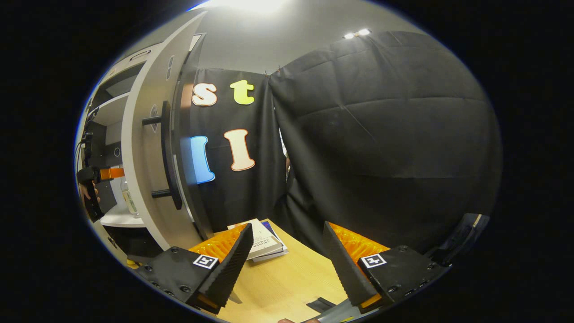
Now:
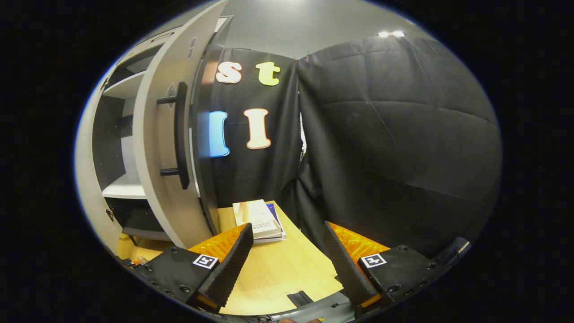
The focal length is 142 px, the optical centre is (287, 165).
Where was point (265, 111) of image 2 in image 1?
[245, 131]
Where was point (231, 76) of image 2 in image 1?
[207, 99]
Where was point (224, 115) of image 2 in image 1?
[205, 139]
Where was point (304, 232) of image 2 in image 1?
[305, 243]
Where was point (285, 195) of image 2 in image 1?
[278, 212]
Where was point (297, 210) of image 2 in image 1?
[293, 224]
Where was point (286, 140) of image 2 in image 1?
[269, 157]
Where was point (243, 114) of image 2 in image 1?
[224, 137]
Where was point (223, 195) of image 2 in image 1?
[216, 220]
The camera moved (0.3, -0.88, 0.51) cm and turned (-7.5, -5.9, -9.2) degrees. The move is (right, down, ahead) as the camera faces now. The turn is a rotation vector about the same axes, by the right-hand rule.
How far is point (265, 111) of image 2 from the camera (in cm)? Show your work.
Match in image 1: (245, 131)
Lens distortion: too large to triangulate
Depth ≈ 91.4 cm
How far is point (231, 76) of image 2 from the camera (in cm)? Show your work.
Match in image 1: (207, 99)
Lens distortion: too large to triangulate
Depth ≈ 73.9 cm
